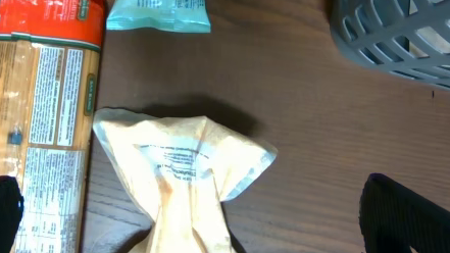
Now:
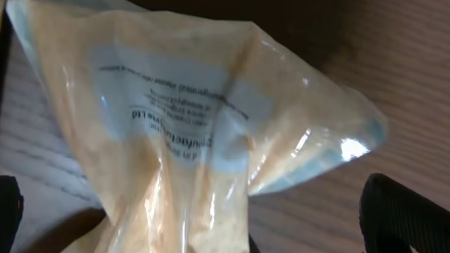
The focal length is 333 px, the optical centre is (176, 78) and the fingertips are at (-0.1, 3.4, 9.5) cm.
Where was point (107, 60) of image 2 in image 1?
[143, 143]
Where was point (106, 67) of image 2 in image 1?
[143, 146]
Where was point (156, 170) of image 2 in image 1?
[171, 192]
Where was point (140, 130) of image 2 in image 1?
[162, 173]
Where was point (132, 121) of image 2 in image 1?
[157, 170]
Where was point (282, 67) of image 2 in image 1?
[219, 133]
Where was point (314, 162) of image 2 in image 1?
[247, 177]
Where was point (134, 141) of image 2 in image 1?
[159, 179]
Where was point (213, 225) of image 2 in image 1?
[203, 216]
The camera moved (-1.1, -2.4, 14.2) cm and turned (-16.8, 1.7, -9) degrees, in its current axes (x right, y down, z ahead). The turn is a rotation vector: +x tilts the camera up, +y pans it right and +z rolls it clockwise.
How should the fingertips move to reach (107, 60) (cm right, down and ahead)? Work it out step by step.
In image 1: (143, 143)
Lens distortion: small
Corrected for the turn = (143, 143) rotated by (16.8, -1.7, 9) degrees = (131, 38)
Shift in x = 131 - 107 = 24 px
Pixels from centre = 131 - 176 = -45 px
Depth = (focal length * move right - pixels from centre * move ahead) / shift = (333 * (-1.1) - (-45) * 14.2) / 24 = (-366.3 - (-639)) / 24 = 272.7 / 24 = 11.4 cm
Right of the camera = (x - centre x) * depth / focal length = (107 - 176) * 11.4 / 333 = -2.4 cm
Down from the camera = (y - centre y) * depth / focal length = (60 - 78) * 11.4 / 333 = -0.6 cm
Offset = (right, down, depth) - fingertips = (-2.4, -0.6, 11.4) - (-0.1, 3.4, 9.5) = (-2.3, -4.0, 1.9) cm
Between the fingers? no
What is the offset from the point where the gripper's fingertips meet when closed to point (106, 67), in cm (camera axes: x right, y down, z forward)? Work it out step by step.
In image 1: (143, 146)
Lens distortion: small, but the point shifts too little to triangulate reliably
Estimated depth ≈ 10.9 cm
Right of the camera = (x - centre x) * depth / focal length = (106 - 176) * 10.9 / 333 = -2.3 cm
Down from the camera = (y - centre y) * depth / focal length = (67 - 78) * 10.9 / 333 = -0.4 cm
Offset = (right, down, depth) - fingertips = (-2.3, -0.4, 10.9) - (-0.1, 3.4, 9.5) = (-2.2, -3.8, 1.4) cm
Between the fingers? no
